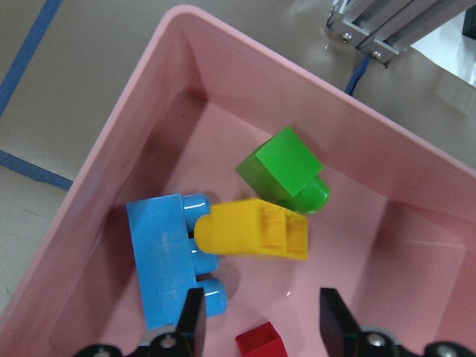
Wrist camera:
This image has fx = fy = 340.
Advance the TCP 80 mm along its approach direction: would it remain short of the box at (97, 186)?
No.

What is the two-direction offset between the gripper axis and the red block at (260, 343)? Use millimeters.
2 right, then 73 down

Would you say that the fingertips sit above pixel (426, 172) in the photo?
No.

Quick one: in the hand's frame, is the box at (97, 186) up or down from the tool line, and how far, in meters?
0.050 up

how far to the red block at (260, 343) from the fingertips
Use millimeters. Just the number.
113

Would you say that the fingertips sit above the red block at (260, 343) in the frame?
Yes.

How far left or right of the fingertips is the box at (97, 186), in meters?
0.093 left

